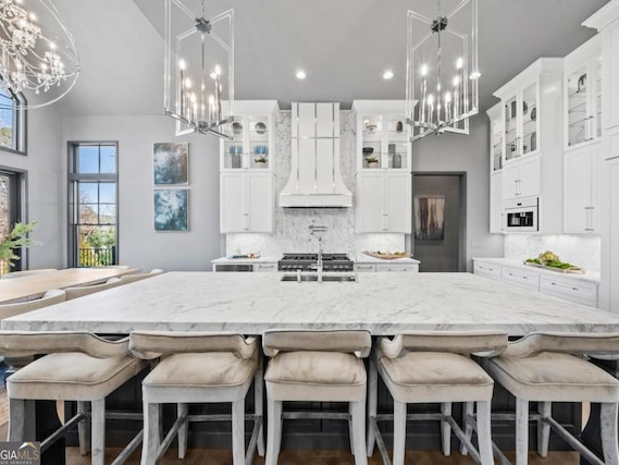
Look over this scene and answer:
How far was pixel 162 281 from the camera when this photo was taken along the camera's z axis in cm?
239

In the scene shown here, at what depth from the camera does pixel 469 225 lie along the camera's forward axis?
4.87 m

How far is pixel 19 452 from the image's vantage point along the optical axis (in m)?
1.43

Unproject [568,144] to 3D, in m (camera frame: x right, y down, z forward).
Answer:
(3.05, -1.04, 3.39)

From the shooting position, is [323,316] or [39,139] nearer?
[323,316]

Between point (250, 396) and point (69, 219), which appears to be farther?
point (69, 219)

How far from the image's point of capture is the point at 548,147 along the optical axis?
138 inches

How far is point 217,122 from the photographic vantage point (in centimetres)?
191

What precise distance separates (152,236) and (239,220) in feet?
5.55

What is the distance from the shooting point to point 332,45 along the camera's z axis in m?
3.35

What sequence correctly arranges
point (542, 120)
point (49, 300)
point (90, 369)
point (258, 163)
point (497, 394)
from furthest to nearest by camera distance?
point (258, 163), point (542, 120), point (49, 300), point (497, 394), point (90, 369)

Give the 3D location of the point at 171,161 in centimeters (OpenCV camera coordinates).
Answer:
(-230, -118, 503)

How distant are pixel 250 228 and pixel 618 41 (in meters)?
4.45

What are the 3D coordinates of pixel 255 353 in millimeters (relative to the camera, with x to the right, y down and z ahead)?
(-267, 596, 1475)

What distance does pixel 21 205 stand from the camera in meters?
4.54

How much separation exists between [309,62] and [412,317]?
11.0 feet

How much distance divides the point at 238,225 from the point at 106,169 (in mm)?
2648

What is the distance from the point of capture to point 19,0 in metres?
2.35

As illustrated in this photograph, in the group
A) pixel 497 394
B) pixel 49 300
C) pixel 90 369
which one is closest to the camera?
pixel 90 369

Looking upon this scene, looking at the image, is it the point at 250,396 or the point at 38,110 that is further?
the point at 38,110

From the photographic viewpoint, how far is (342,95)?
14.3ft

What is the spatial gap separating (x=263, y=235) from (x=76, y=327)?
3.51 m

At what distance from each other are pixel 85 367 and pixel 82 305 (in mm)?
419
